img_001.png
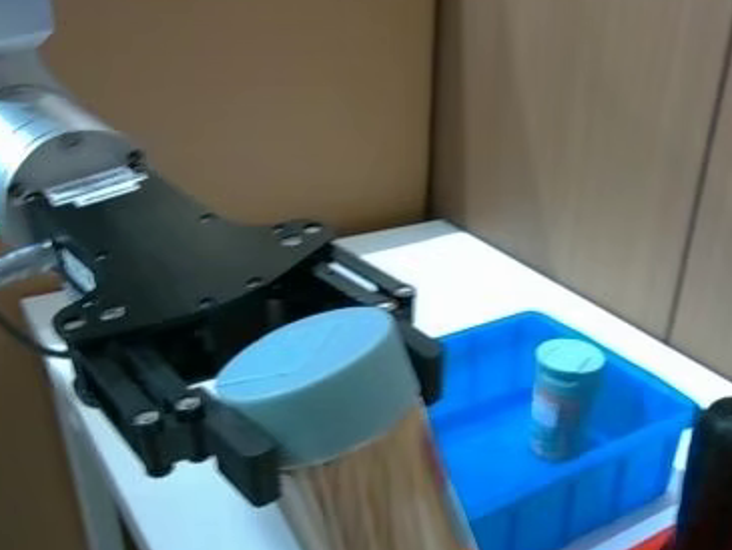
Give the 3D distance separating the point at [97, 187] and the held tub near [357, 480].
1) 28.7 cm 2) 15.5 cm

2) 15.5 cm

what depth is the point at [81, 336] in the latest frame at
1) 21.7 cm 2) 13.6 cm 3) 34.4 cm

1) 21.7 cm

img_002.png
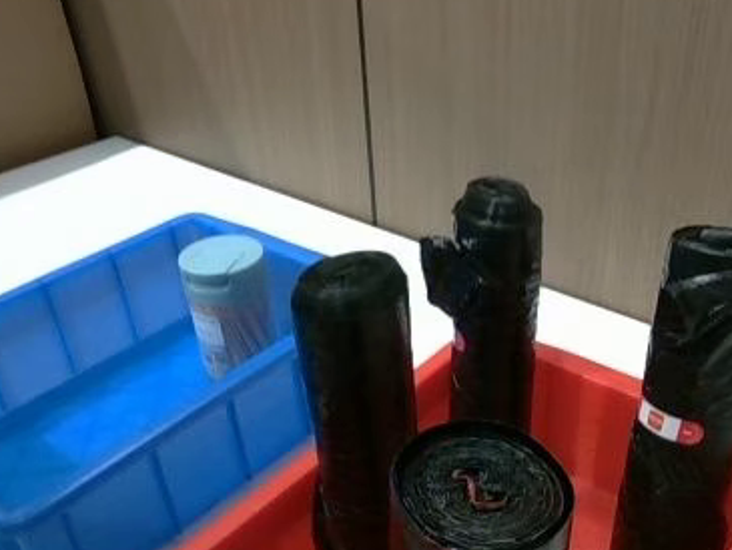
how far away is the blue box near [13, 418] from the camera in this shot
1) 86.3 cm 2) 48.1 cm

2) 48.1 cm

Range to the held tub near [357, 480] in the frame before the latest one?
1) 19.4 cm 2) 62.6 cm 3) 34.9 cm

1) 19.4 cm

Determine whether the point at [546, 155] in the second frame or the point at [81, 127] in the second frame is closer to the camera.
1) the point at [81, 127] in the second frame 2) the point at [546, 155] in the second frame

2) the point at [546, 155] in the second frame

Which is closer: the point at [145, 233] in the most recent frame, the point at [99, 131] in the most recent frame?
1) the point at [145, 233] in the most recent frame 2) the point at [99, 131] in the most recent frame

1) the point at [145, 233] in the most recent frame

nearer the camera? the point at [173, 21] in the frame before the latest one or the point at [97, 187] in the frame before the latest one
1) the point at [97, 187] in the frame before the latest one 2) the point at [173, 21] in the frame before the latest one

1) the point at [97, 187] in the frame before the latest one

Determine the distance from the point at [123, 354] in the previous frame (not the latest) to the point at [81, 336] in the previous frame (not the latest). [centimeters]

1.2 cm

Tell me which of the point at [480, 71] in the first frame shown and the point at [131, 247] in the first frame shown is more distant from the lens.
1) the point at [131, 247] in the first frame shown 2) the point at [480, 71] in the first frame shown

2) the point at [480, 71] in the first frame shown

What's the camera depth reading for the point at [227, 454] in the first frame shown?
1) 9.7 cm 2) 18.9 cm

2) 18.9 cm

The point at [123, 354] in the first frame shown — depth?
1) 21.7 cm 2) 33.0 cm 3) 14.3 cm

1) 21.7 cm

